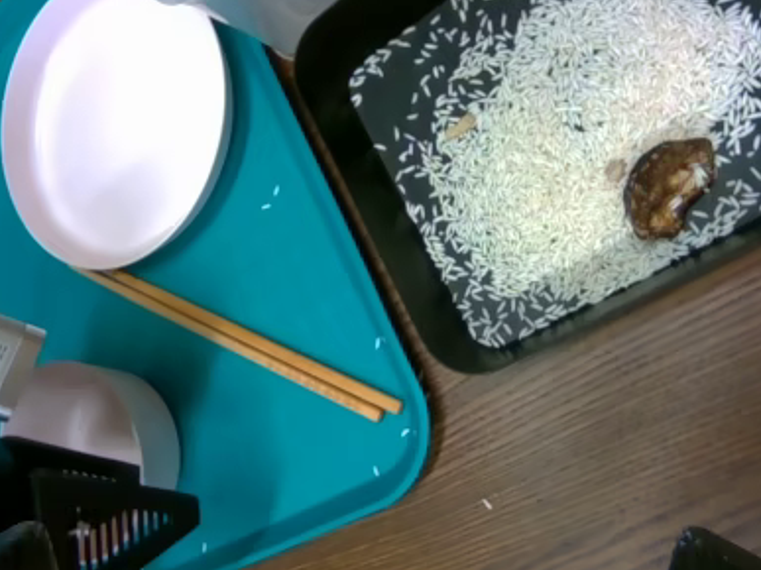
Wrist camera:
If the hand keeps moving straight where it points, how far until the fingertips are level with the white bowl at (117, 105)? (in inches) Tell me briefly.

Looks like 14.0 inches.

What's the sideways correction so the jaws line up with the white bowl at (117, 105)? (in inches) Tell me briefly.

It's 6.2 inches to the left.

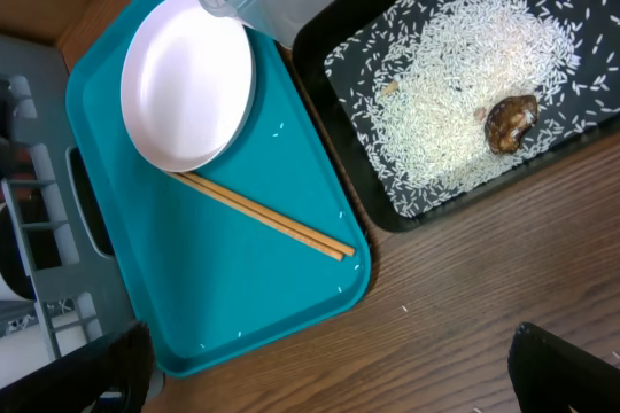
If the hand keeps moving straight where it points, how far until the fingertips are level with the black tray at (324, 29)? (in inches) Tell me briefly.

Looks like 10.7 inches.

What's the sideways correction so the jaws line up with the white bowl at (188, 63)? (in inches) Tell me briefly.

It's 6.2 inches to the left.

